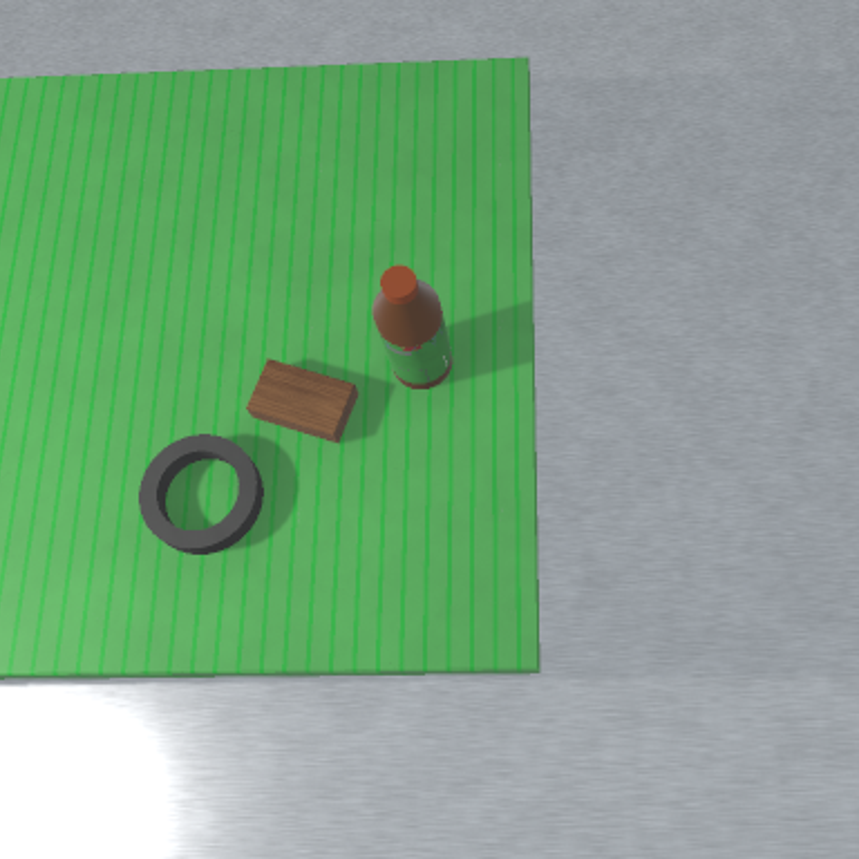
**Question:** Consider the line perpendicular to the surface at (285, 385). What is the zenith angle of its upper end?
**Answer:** 0 degrees

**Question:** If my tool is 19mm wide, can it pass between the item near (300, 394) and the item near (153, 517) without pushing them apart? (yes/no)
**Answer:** Yes

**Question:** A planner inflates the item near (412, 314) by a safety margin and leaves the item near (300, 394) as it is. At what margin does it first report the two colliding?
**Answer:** 39mm

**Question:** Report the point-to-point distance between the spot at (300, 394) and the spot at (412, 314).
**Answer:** 164mm

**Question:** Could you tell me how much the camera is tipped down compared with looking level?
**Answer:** 69 degrees

